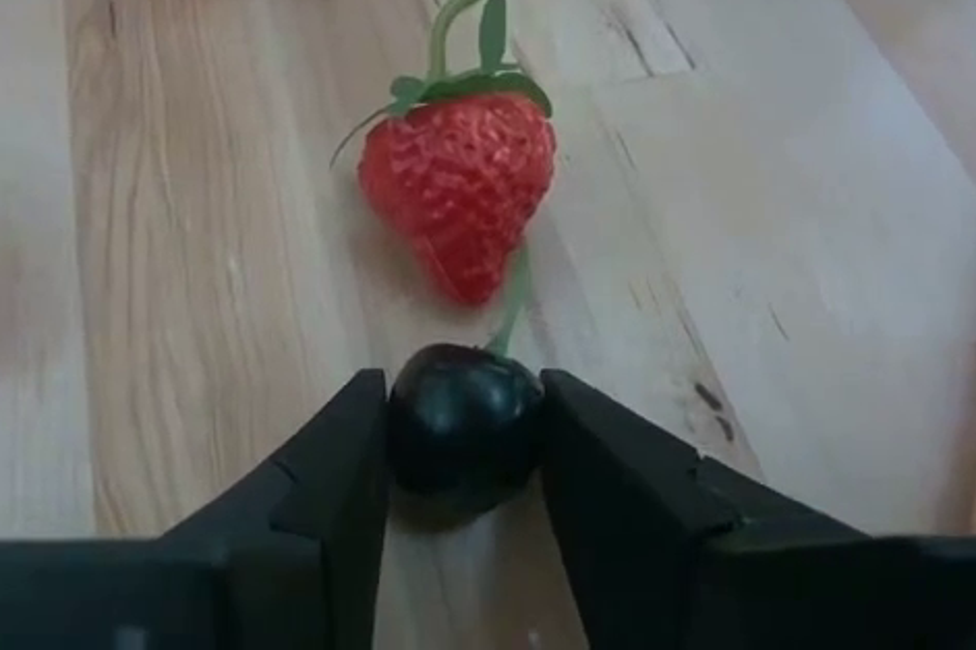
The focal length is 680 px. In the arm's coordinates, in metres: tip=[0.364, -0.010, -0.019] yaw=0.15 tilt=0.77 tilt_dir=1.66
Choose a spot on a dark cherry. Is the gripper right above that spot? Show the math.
Dark cherry: at (467, 394)
Spot straight below the gripper: (464, 394)
Gap right in the image: about -0.001 m
Gap up in the image: about -0.003 m
Image right, in the arm's axes = (cos(yaw), sin(yaw)) = (cos(0.15), sin(0.15)) = (0.989, 0.149)
Image up, in the arm's axes = (-sin(yaw), cos(yaw)) = (-0.149, 0.989)
Move = gap right * image right + gap up * image up = -0.001 * (0.989, 0.149) + (-0.003) * (-0.149, 0.989) = (-0.001, -0.003) m
Goal = tip + move = (0.364, -0.010) + (-0.001, -0.003) = (0.363, -0.013) m
Length of the move = sqrt((-0.001)^2 + (-0.003)^2) = 0.003 m
Lined up (within 0.02 m)? 0.003 < 0.02, so yes
